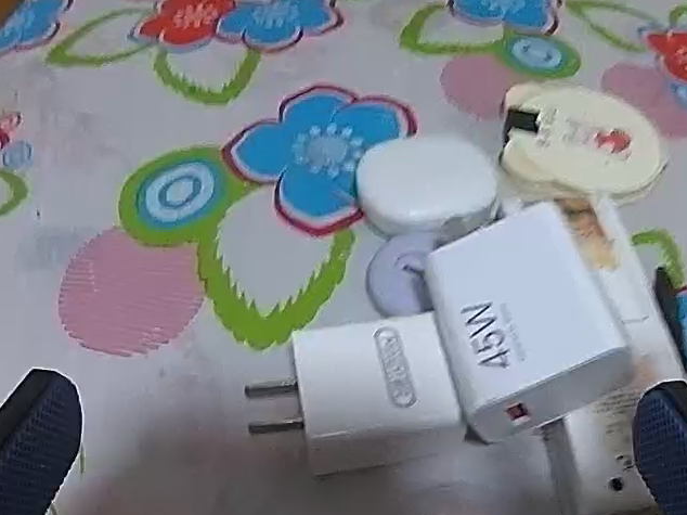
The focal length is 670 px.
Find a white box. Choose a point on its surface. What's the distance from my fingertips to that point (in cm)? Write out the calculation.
Where the fingertips would meet: pixel (352, 359), depth ≈ 13.1 cm
White box: pixel (535, 345), depth ≈ 16.7 cm
Forward = object depth - fingertip depth = 16.7 - 13.1 = 3.6 cm
Right of the fingertips ≈ 4.8 cm
Down from the fingertips ≈ 0.7 cm
Distance = √(forward² + right² + down²) = √(3.6² + 4.8² + 0.7²) = 6.0 cm
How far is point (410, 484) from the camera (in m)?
0.181
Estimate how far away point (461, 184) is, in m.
0.253
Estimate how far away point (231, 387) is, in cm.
20.4
